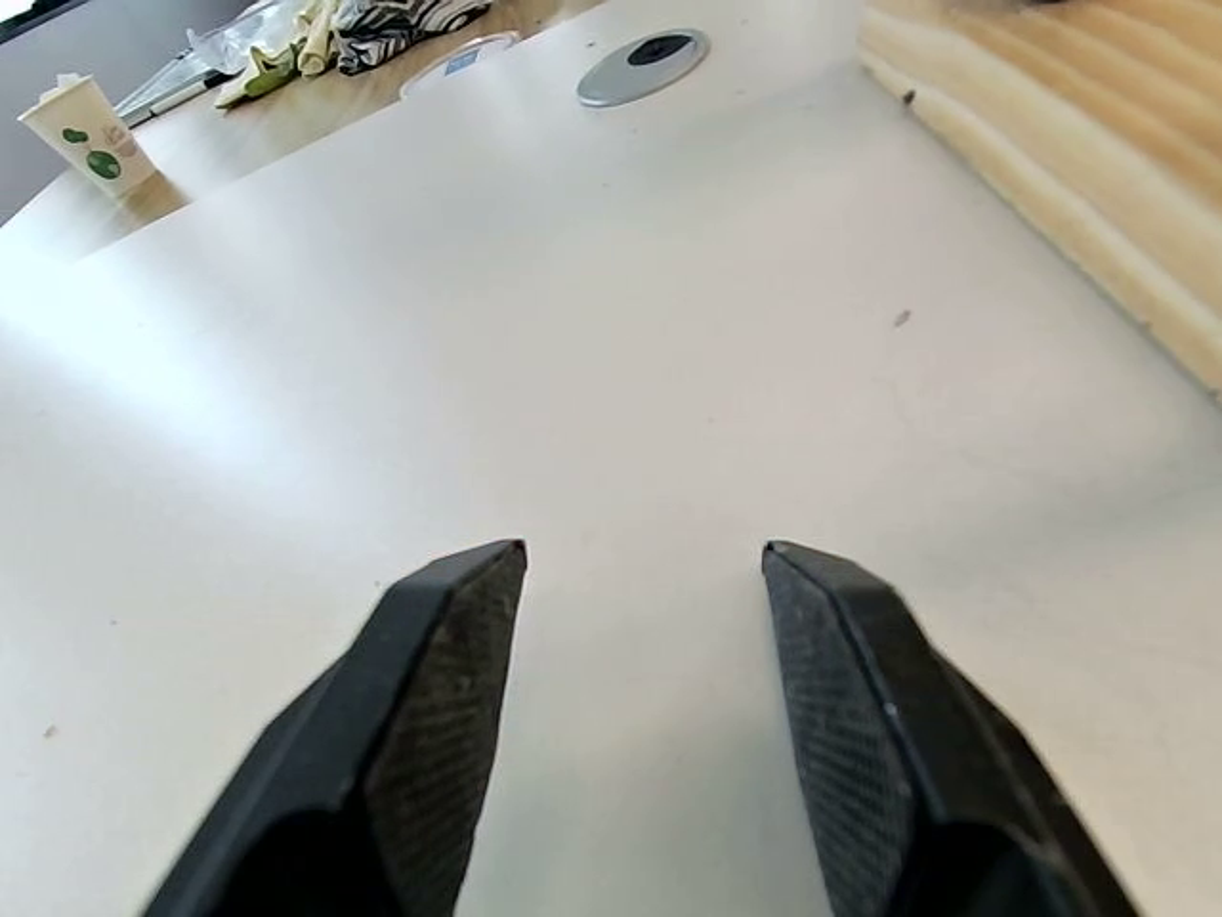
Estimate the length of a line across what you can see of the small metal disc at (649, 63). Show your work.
True size ≈ 6.3 cm
Endpoints: (579, 94), (707, 39)
Size in pixels = √((707 - 579)² + (94 - 39)²) = 139 px
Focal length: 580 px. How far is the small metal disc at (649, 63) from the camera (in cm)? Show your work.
Distance from the camera = focal length × true size / size in pixels = 580 × 6.3 / 139 = 26.3 cm
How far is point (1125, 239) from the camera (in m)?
0.117
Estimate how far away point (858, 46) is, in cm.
21.3
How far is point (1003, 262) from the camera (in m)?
0.137
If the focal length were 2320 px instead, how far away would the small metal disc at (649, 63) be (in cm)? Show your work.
Distance from the camera = focal length × true size / size in pixels = 2320 × 6.3 / 139 = 105.2 cm
